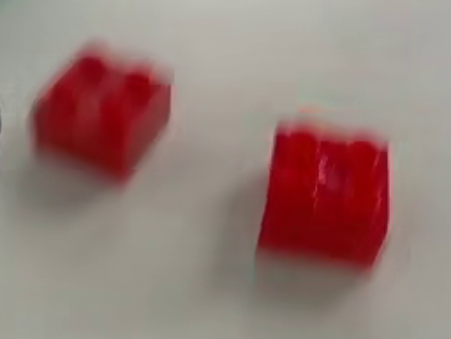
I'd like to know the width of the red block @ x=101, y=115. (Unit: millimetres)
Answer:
36
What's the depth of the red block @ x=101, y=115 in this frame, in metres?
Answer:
0.200
